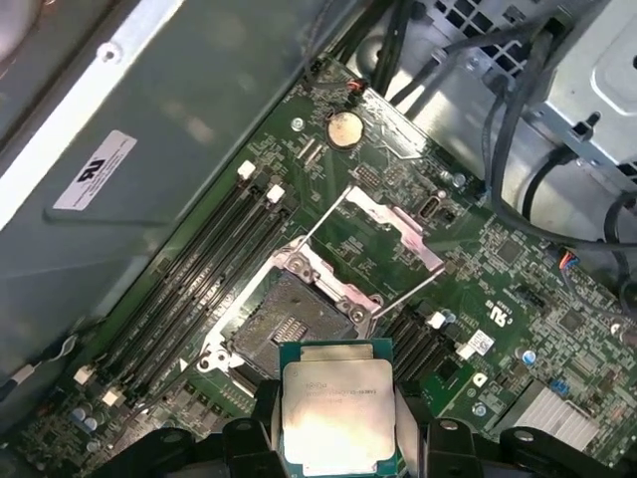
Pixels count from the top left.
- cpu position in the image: [335, 418]
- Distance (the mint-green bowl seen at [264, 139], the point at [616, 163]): no mint-green bowl in view
